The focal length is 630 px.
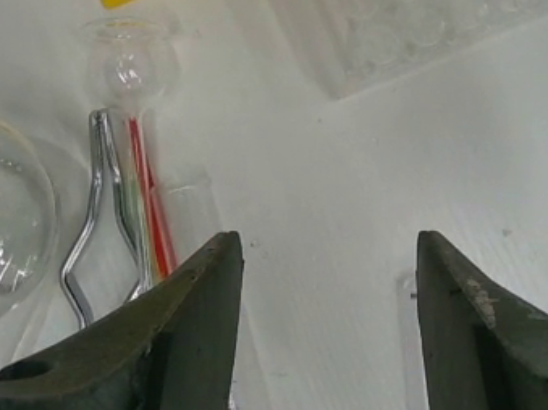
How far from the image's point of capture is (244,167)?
263 mm

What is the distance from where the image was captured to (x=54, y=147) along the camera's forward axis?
265 mm

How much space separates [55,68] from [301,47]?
102mm

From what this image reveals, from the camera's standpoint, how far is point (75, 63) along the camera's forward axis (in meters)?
0.27

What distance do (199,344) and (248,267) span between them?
16.0 cm

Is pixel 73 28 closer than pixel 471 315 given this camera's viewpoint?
No

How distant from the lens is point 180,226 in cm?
26.2

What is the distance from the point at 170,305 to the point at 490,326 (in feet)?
0.16

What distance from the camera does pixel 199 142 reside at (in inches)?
10.40

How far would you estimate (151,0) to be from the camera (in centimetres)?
26.8

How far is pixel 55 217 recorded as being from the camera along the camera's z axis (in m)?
0.26

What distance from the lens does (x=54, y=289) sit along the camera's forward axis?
10.32 inches

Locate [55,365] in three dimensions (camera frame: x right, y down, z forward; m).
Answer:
(-0.026, 0.019, 0.079)

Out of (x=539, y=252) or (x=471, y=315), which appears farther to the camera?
(x=539, y=252)

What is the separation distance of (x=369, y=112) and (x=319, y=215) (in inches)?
1.92

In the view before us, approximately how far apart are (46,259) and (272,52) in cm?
12.3

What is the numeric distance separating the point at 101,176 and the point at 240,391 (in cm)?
10.2

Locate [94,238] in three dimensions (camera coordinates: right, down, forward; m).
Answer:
(-0.071, 0.013, 0.262)

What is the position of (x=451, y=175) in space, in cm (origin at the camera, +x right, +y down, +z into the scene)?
(7.6, -1.3, 26.2)

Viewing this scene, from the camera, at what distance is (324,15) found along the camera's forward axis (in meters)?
0.27

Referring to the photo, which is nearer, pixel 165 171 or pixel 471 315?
pixel 471 315
